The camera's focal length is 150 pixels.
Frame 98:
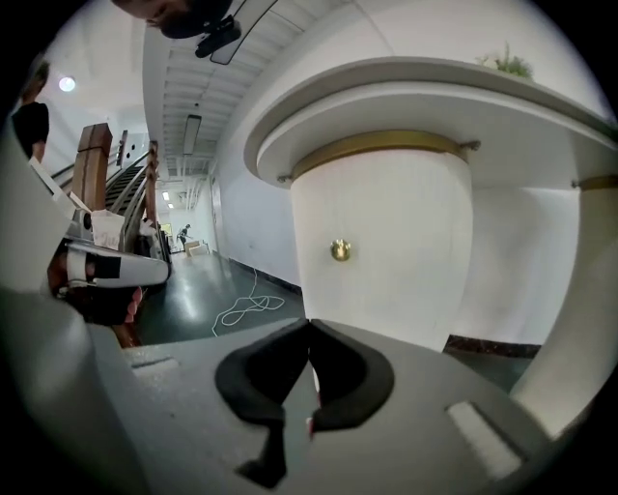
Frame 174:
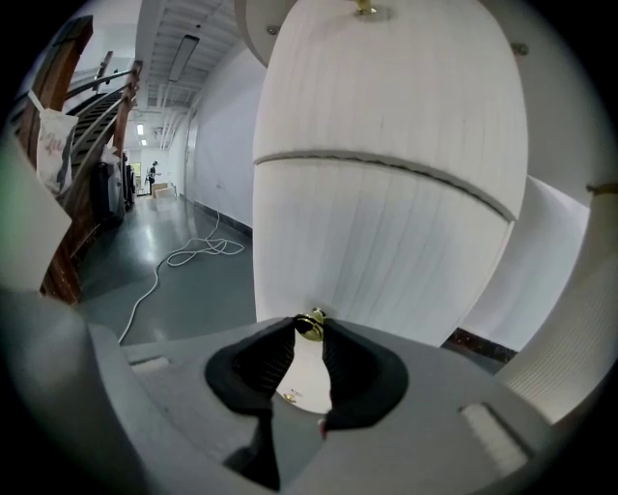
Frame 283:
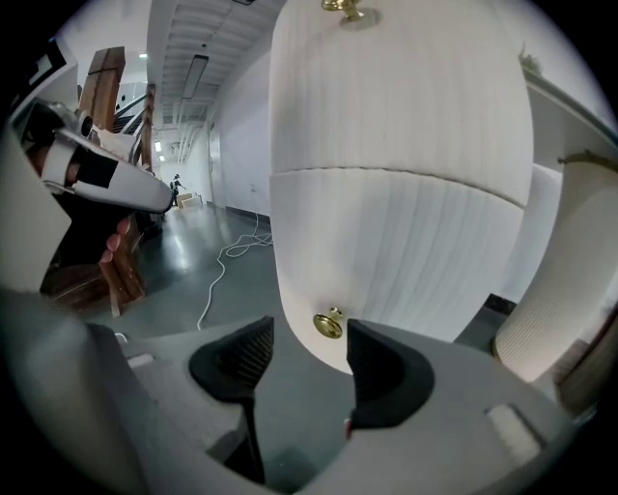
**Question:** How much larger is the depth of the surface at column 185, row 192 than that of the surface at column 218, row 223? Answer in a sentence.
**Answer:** Measured from the camera, the surface at column 185, row 192 sits behind the surface at column 218, row 223 by 115.9 inches.

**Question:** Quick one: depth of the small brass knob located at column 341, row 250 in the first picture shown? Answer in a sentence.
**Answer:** In camera coordinates, the small brass knob located at column 341, row 250 in the first picture shown has a depth of 6.9 inches.

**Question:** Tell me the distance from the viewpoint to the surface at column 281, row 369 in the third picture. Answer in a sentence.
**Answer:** The distance from the camera to the surface at column 281, row 369 in the third picture is 13.5 inches.

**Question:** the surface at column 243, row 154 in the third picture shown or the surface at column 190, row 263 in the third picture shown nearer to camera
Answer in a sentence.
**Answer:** Looking at the surface at column 243, row 154 in the third picture shown and the surface at column 190, row 263 in the third picture shown, the camera sits closer to the surface at column 190, row 263 in the third picture shown.

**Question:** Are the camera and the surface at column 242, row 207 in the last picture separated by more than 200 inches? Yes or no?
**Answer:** No

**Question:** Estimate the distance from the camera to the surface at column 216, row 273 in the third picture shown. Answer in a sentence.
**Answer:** The z-distance from the camera to the surface at column 216, row 273 in the third picture shown is 29.3 inches.

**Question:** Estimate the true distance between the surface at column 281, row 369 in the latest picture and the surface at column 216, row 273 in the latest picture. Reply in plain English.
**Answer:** Straight-line distance, the surface at column 281, row 369 in the latest picture to the surface at column 216, row 273 in the latest picture: 24.9 inches.

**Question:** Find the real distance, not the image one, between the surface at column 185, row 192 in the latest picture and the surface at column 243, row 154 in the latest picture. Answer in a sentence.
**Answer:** Going straight from the surface at column 185, row 192 in the latest picture to the surface at column 243, row 154 in the latest picture covers 205.1 inches.

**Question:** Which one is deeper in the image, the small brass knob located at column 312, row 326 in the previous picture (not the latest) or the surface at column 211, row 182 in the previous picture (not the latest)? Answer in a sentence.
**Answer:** Between the surface at column 211, row 182 in the previous picture (not the latest) and the small brass knob located at column 312, row 326 in the previous picture (not the latest), the one lying at greater depth is the surface at column 211, row 182 in the previous picture (not the latest).

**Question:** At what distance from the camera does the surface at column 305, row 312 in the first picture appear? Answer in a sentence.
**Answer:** The surface at column 305, row 312 in the first picture appears at a camera distance of 37.8 inches.

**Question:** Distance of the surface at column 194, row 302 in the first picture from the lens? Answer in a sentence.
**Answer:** The distance between the lens and the surface at column 194, row 302 in the first picture is 45.3 inches.

